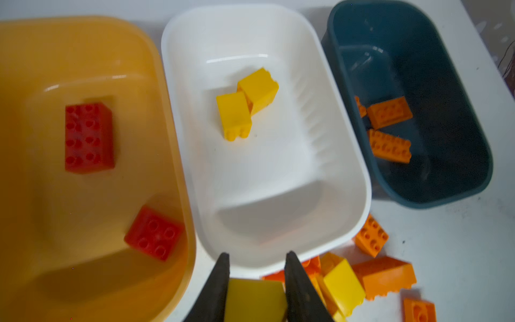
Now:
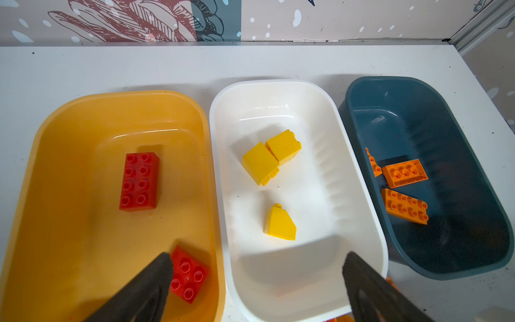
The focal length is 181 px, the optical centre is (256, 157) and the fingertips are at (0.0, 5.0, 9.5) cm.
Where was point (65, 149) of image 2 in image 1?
out of view
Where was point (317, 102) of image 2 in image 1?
[294, 32]
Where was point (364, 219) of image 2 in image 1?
[348, 160]
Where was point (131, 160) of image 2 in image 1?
[71, 113]
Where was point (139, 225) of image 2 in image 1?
[96, 187]
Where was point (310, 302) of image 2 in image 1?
[293, 244]
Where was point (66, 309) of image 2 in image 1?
[18, 285]
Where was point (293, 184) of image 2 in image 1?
[272, 132]
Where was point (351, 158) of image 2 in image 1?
[335, 97]
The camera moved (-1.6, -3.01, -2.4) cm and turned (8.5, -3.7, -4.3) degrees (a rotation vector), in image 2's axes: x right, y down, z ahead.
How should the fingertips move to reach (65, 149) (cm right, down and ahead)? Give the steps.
Match in image 1: out of view, so can't triangulate
Depth ≈ 19.6 cm
Right of the camera = (x − centre x) × depth / focal length = (65 − 256) × 19.6 / 181 = -20.7 cm
Down from the camera = (y − centre y) × depth / focal length = (149 − 157) × 19.6 / 181 = -0.9 cm
Offset = (right, down, depth) − fingertips = (-20.7, -0.9, 19.6) − (0.0, 5.0, 9.5) = (-20.7, -5.9, 10.1) cm
Would closing now pinch that exact spot? no
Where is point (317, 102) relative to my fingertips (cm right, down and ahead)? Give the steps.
Match in image 1: (294, 32)
Lens distortion: small, but non-square pixels can throw off triangulation
Depth ≈ 25.2 cm
Right of the camera ≈ 8.5 cm
Down from the camera ≈ -7.2 cm
Offset = (right, down, depth) − fingertips = (8.5, -7.2, 25.2) − (0.0, 5.0, 9.5) = (8.5, -12.2, 15.7) cm
Would closing now pinch that exact spot? no
